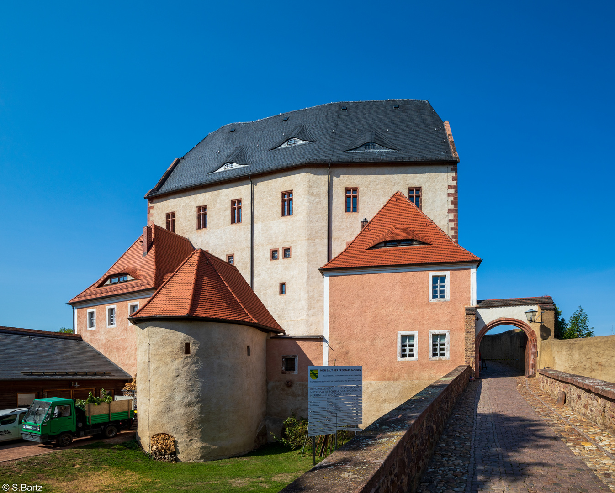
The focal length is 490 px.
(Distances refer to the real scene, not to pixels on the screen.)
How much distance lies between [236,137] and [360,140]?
1159cm

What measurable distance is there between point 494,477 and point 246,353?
15290 mm

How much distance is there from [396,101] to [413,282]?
1828 cm

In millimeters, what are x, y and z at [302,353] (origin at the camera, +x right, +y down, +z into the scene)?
(-227, 5064, 23078)

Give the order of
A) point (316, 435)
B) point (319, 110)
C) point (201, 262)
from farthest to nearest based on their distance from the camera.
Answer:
1. point (319, 110)
2. point (201, 262)
3. point (316, 435)

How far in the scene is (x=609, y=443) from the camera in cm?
809

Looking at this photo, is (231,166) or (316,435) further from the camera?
(231,166)

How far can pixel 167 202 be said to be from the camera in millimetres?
35594

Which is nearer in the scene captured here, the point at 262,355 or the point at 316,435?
the point at 316,435

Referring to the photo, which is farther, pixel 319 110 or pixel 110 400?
pixel 319 110

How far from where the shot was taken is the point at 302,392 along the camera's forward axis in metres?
22.6

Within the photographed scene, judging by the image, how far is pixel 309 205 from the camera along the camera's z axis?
29656 mm

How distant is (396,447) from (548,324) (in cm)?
1880

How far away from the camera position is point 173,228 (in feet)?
115

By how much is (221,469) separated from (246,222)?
17.8 meters

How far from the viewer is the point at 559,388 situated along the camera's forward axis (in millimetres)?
12969

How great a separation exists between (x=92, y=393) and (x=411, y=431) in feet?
70.0

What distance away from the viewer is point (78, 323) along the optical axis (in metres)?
29.8

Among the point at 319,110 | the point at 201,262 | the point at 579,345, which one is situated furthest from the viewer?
the point at 319,110

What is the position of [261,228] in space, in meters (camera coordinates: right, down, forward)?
(-2.93, -1.18, 31.19)

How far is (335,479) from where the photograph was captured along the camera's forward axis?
433 centimetres

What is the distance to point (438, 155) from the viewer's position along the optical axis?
95.2ft

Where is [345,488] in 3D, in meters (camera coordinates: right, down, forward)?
(0.31, 2.01, 4.05)
